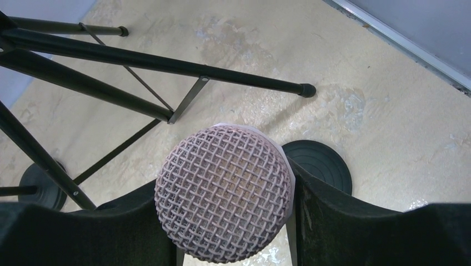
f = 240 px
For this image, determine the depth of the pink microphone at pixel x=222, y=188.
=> 7.9 centimeters.
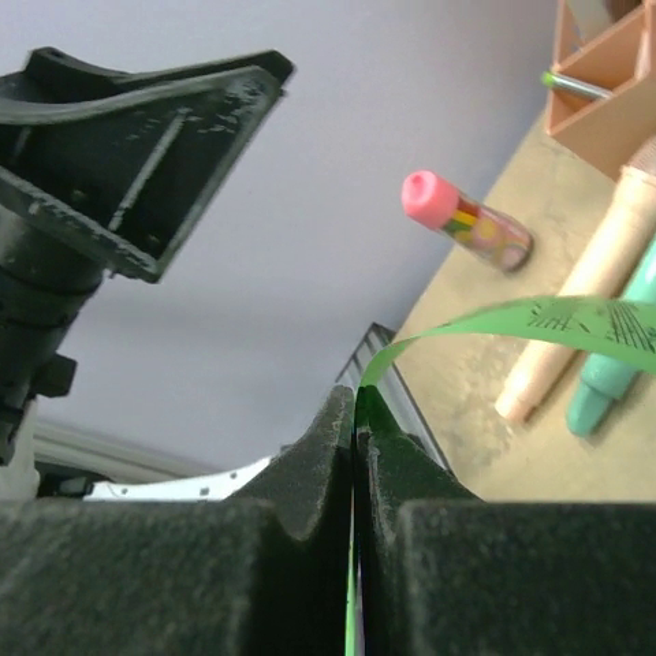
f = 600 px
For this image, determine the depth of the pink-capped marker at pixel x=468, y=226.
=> 51.6 centimeters.
